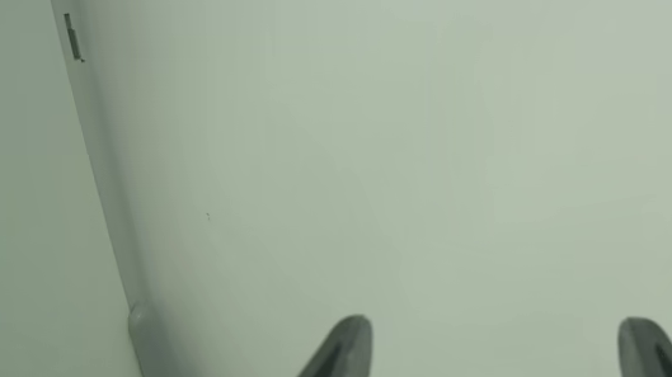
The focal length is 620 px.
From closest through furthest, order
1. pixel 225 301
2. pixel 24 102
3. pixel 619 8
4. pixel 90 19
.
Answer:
pixel 619 8
pixel 24 102
pixel 90 19
pixel 225 301

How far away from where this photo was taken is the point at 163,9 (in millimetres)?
599

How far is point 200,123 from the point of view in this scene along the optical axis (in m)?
0.624

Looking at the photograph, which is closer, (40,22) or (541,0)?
(541,0)

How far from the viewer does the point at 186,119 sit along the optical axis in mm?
626

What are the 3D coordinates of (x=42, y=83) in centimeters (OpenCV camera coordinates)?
(-22.3, -7.7, 57.0)

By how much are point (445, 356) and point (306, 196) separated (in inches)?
8.60

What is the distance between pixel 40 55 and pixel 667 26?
1.626ft

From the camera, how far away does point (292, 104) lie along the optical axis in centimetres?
59.6

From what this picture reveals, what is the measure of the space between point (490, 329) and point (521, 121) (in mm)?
217

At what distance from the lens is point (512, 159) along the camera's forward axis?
1.826ft

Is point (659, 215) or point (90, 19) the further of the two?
point (90, 19)

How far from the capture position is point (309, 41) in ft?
1.882

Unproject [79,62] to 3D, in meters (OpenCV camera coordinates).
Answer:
(-0.207, -0.099, 0.605)

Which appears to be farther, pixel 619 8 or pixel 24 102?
pixel 24 102

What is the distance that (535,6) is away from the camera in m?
0.514

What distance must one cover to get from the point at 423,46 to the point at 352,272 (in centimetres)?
22.8

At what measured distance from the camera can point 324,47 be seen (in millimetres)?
572

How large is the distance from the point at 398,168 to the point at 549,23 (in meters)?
0.181

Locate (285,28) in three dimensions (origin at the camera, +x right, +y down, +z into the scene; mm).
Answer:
(-38, -130, 576)

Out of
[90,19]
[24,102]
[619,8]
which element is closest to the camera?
[619,8]

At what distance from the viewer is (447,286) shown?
2.015 feet

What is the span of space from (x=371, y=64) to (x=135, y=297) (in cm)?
33.0
